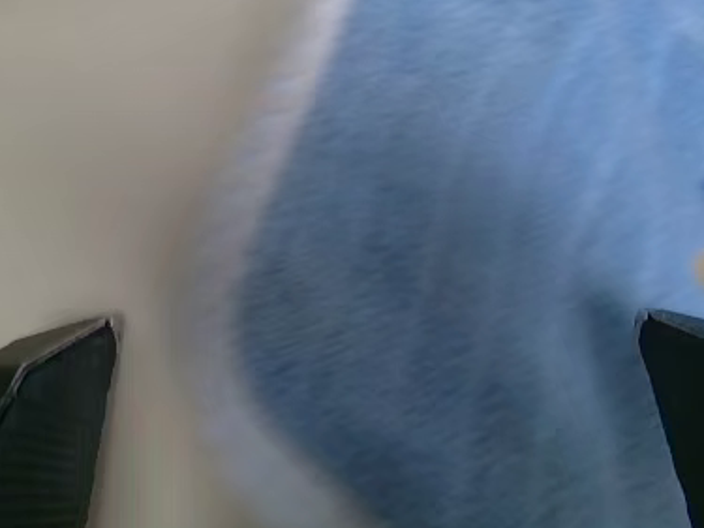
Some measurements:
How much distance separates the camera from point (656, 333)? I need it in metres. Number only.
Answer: 0.097
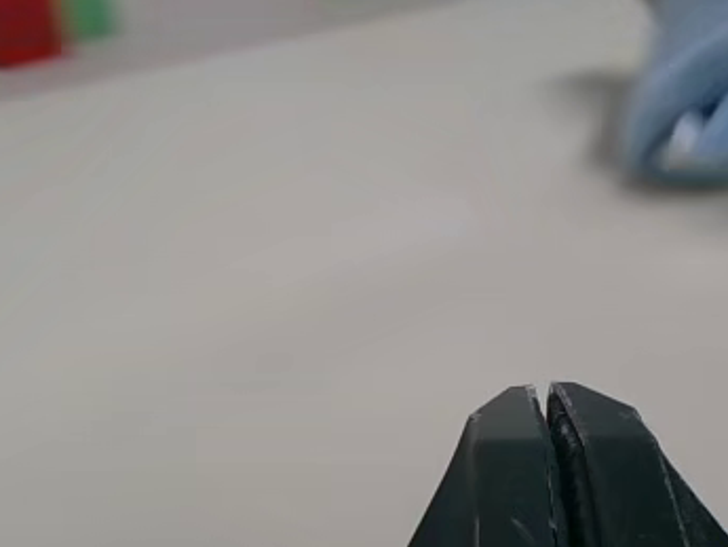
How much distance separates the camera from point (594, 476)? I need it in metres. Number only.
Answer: 0.069
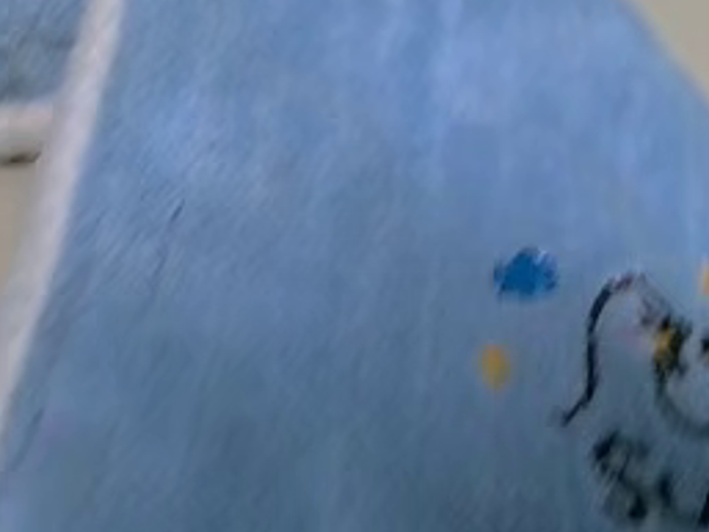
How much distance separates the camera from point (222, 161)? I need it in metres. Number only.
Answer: 0.196
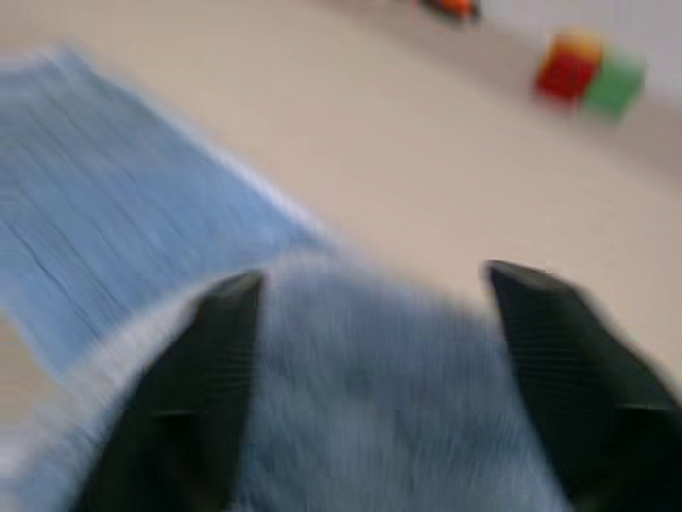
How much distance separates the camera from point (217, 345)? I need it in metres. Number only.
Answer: 0.072
